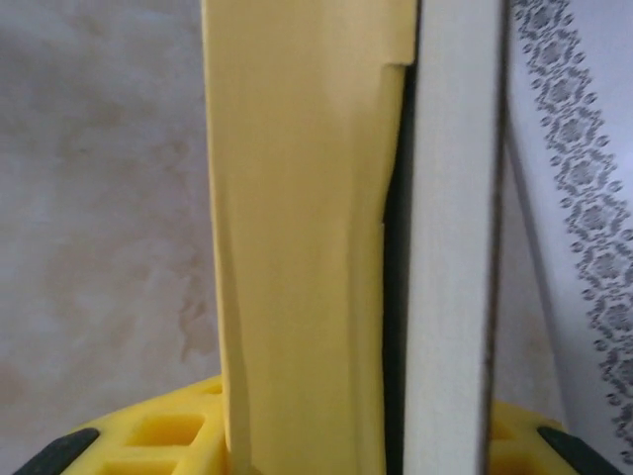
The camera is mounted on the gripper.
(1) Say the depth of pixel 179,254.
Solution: 291 millimetres
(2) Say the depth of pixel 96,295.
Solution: 258 millimetres
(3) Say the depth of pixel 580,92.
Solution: 494 millimetres
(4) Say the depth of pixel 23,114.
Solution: 264 millimetres
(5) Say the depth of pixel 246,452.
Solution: 64 millimetres
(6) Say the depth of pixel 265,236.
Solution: 61 millimetres
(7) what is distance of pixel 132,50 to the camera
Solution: 313 millimetres
